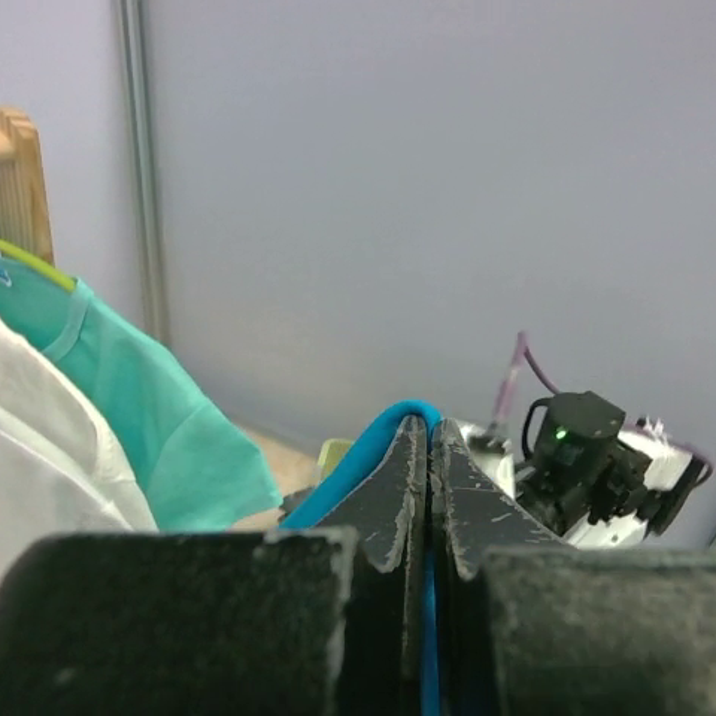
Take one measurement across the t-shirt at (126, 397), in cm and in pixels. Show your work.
True span ≈ 31.0 cm
Edge pixels: (2, 259), (237, 519)
Span in pixels = √((237 - 2)² + (519 - 259)²) = 350 px
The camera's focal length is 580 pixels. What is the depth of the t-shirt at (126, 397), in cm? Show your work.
Depth = focal length × true span / span in pixels = 580 × 31.0 / 350 = 51.4 cm
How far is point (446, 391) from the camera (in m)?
0.93
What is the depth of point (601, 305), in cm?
77.8
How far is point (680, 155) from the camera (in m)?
0.67
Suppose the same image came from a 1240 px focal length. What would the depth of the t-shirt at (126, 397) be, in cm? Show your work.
Depth = focal length × true span / span in pixels = 1240 × 31.0 / 350 = 109.8 cm
